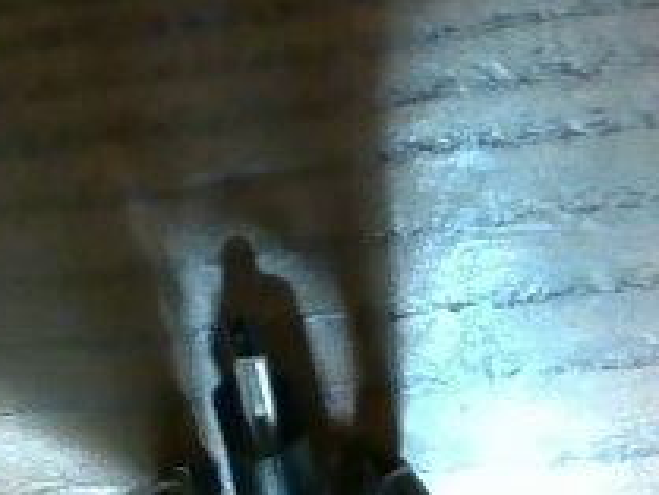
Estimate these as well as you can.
Query: Estimate depth: pixel [165, 67]. Reply in plain English.
Result: Pixel [165, 67] appears at a camera distance of 67 millimeters.
Query: What distance is pixel [405, 168] from the camera at? Reply in plain English.
Result: The distance from the camera to pixel [405, 168] is 74 millimeters.
Query: Pixel [506, 417] is how far from the camera? Reply in plain English.
Result: The camera is separated from pixel [506, 417] by 93 millimeters.
Query: Ranking pixel [613, 42] and pixel [389, 414] by distance from the camera, which comes out farther? Reply in plain English.
Result: As for pixel [613, 42] and pixel [389, 414], the farther away is pixel [389, 414].
Query: Distance of pixel [165, 67] relative to pixel [354, 420]? Reply in plain English.
Result: The segment joining pixel [354, 420] and pixel [165, 67] has a length of 39 millimeters.
Query: Pixel [354, 420] is how far from the camera? Reply in plain English.
Result: Pixel [354, 420] has a depth from the camera of 91 millimeters.
Query: If I'm looking through this camera, how far away is pixel [193, 244]? Reply in plain English.
Result: Looking through the camera, pixel [193, 244] is about 76 millimeters away.
Query: dist pixel [389, 414] to pixel [193, 244]? Reply in plain English.
Result: Between pixel [389, 414] and pixel [193, 244], the distance is 26 millimeters.
